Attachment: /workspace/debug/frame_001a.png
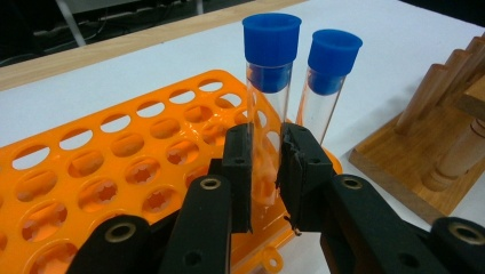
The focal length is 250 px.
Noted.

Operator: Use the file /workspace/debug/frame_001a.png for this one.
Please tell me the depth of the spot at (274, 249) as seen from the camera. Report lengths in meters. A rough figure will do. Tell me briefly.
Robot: That's 0.13 meters.
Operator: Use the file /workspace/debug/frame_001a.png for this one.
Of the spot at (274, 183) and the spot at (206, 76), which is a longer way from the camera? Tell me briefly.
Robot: It would be the spot at (206, 76).
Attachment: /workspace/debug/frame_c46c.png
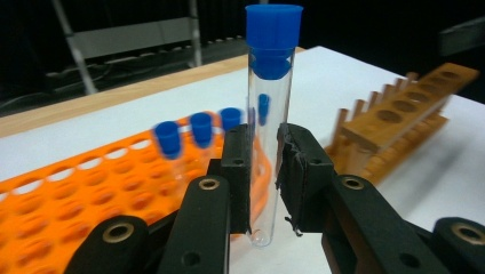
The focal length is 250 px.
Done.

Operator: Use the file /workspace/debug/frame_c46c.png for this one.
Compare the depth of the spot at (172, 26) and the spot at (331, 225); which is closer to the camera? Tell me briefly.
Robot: I'd say the spot at (331, 225).
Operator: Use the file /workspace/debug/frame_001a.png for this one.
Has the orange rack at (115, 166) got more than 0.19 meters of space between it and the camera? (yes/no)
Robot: No
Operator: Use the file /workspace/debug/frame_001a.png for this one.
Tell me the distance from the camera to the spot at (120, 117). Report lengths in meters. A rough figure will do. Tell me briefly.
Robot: I'd estimate 0.16 meters.
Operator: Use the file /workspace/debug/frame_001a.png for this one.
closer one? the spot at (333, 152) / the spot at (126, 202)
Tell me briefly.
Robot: The spot at (126, 202) is closest.
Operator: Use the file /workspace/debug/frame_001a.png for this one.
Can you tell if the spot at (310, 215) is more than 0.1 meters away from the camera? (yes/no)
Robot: No
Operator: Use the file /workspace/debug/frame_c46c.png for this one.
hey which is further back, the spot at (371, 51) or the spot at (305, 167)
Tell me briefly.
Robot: The farther one is the spot at (371, 51).
